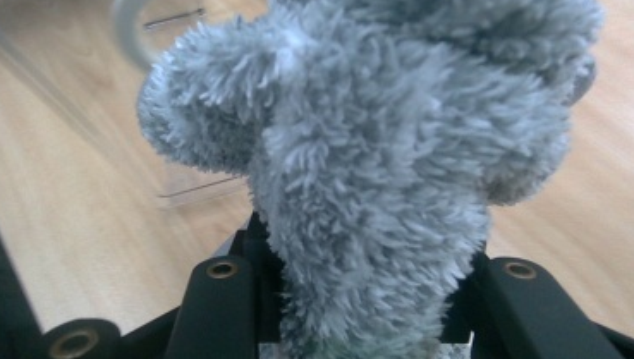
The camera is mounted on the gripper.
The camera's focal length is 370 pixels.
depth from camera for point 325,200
about 2.5 in
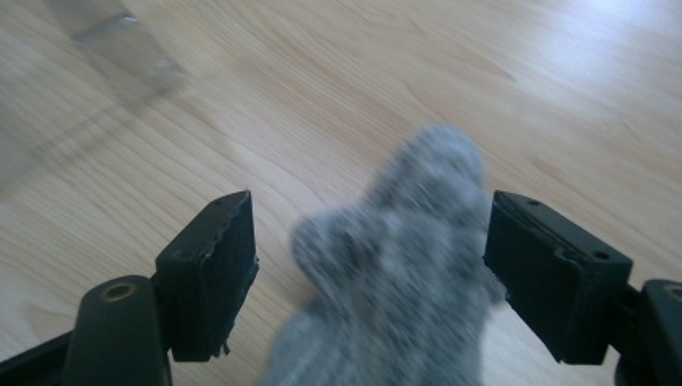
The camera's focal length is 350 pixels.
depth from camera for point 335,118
about 8.8 in
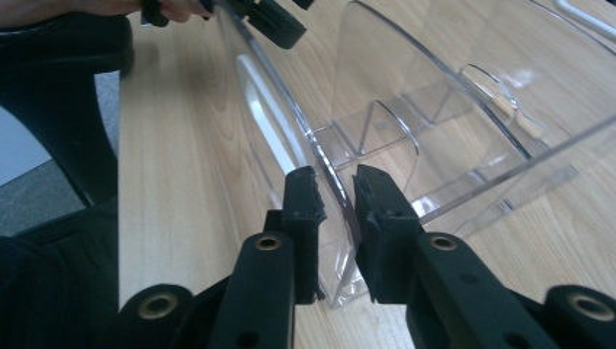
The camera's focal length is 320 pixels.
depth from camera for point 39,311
about 10.2 in
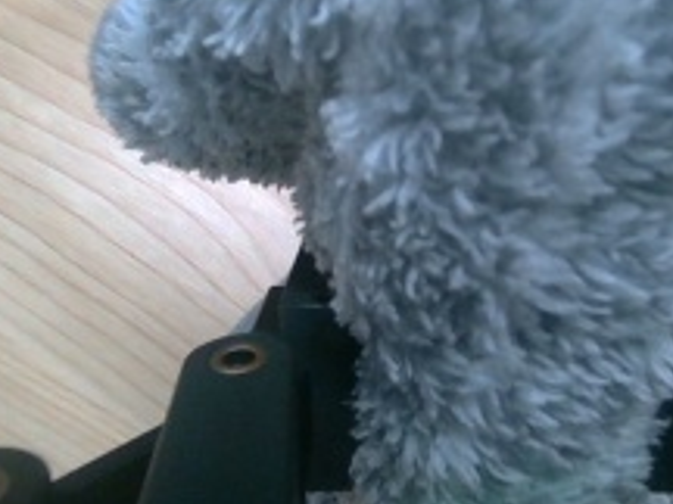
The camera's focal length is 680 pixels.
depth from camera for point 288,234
about 7.3 in
